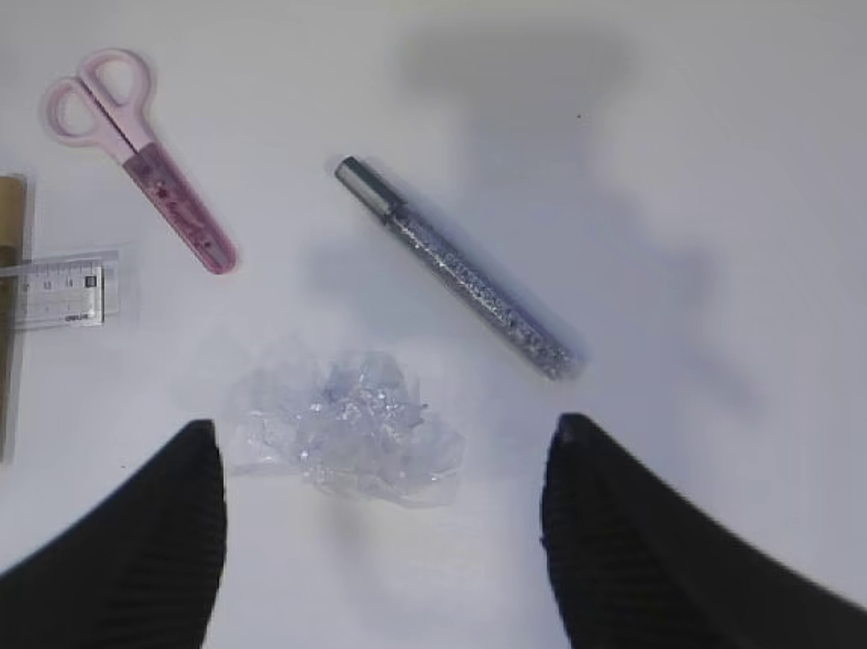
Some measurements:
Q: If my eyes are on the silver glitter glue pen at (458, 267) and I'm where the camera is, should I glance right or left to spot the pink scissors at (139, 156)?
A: Left
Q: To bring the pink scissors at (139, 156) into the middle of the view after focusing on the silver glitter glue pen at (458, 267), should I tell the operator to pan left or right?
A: Left
